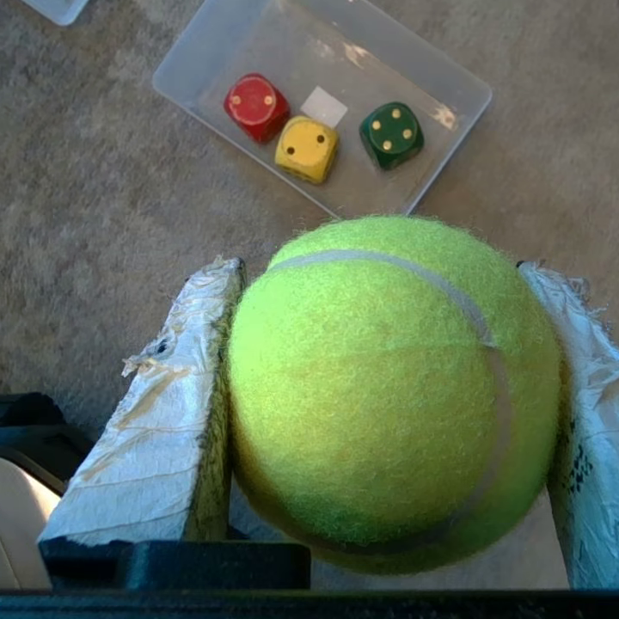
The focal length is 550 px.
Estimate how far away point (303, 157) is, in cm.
52.3
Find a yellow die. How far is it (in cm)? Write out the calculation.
Position in the image: (307, 140)
Endpoints: (295, 175), (317, 121)
Span in pixels = sqrt((317 - 295)^2 + (175 - 121)^2) = 58 px
True span ≈ 5.5 cm
Distance from the camera = focal length * true span / span in pixels = 550 * 5.5 / 58 = 52.2 cm
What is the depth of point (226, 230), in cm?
58.1
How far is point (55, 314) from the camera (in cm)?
58.9
